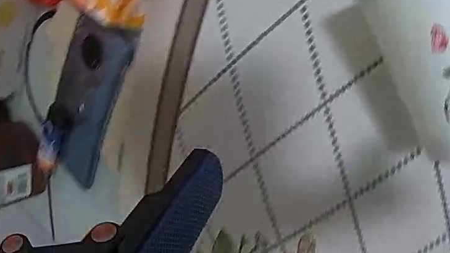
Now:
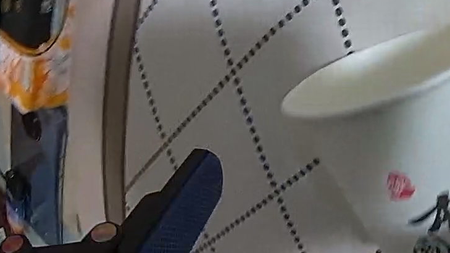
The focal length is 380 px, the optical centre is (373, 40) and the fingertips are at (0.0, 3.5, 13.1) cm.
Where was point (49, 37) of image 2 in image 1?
out of view
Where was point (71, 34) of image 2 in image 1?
out of view
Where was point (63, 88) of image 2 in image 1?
[142, 13]
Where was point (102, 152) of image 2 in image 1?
[163, 79]
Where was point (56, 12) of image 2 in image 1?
out of view
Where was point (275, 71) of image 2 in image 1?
[336, 0]
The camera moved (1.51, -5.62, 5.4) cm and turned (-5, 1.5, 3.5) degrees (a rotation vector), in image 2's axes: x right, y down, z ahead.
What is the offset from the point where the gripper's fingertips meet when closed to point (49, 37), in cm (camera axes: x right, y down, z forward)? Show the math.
Match in image 1: out of view, so can't triangulate
Depth ~ 14.6 cm
Right of the camera ~ -17.2 cm
Down from the camera ~ -0.2 cm
From the fingertips = (right, down, depth) - fingertips = (-17.2, -0.2, 14.6) - (0.0, 3.5, 13.1) = (-17.2, -3.7, 1.5) cm
Between the fingers? no
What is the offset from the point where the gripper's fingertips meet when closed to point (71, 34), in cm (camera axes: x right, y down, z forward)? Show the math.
Match in image 1: out of view, so can't triangulate
Depth ~ 16.3 cm
Right of the camera ~ -16.9 cm
Down from the camera ~ -0.3 cm
From the fingertips = (right, down, depth) - fingertips = (-16.9, -0.3, 16.3) - (0.0, 3.5, 13.1) = (-16.9, -3.8, 3.2) cm
Between the fingers? no
